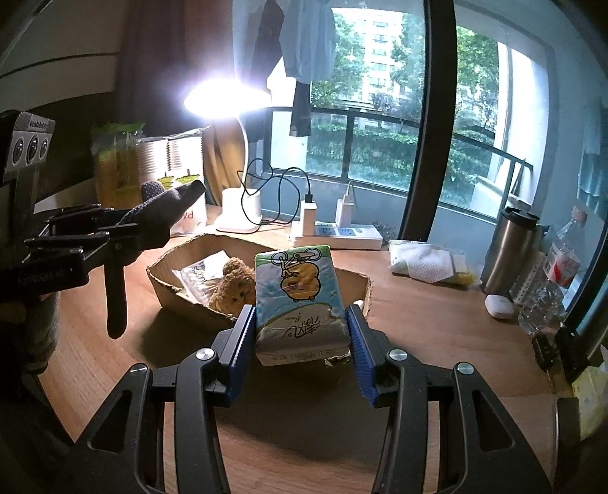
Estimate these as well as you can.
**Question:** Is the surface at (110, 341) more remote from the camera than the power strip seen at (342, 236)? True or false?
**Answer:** False

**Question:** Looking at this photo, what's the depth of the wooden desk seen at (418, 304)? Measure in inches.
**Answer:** Close to 13in.

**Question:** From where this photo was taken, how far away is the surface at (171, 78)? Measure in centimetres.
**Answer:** 40cm.

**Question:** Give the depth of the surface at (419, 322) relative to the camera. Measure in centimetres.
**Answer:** About 29cm.

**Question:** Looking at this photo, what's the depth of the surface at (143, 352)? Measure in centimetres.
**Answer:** 22cm or so.

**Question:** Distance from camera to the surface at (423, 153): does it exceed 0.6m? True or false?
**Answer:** False

